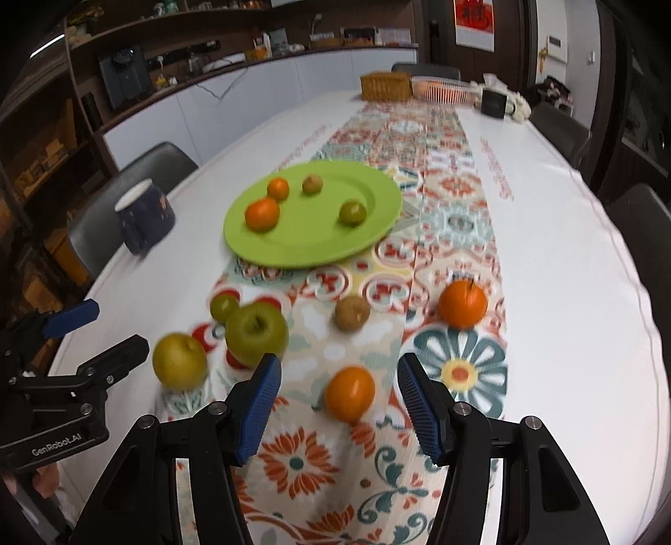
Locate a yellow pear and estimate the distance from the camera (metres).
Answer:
(179,359), 0.162 metres

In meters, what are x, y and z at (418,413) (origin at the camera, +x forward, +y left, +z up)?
(0.088, -0.030, -0.047)

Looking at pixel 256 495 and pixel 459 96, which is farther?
pixel 459 96

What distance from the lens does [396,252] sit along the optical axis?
10.11 inches

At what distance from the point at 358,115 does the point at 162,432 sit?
75.5cm

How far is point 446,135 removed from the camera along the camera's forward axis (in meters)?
0.462

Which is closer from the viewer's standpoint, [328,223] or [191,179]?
[328,223]

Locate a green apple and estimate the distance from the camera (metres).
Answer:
[257,333], 0.170 metres

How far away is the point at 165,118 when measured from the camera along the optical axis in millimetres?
712

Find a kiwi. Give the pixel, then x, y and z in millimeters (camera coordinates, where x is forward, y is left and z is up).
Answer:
(351, 313), at (193, -9, -19)

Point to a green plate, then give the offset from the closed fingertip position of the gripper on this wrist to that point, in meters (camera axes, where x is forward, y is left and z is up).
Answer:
[294, 247], offset (0.133, 0.048, 0.079)

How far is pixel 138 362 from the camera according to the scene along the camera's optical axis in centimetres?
11.8

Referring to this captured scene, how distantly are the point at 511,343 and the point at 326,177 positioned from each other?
12.35 inches

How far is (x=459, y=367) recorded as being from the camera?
0.177m

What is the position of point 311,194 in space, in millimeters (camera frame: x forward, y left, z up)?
(332, 37, 127)

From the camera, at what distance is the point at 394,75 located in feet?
2.156

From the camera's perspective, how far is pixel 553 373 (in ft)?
0.513

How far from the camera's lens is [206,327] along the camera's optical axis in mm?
227

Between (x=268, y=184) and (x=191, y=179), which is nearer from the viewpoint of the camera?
(x=268, y=184)

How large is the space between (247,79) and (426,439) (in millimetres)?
1658

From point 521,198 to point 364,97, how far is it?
0.686 metres
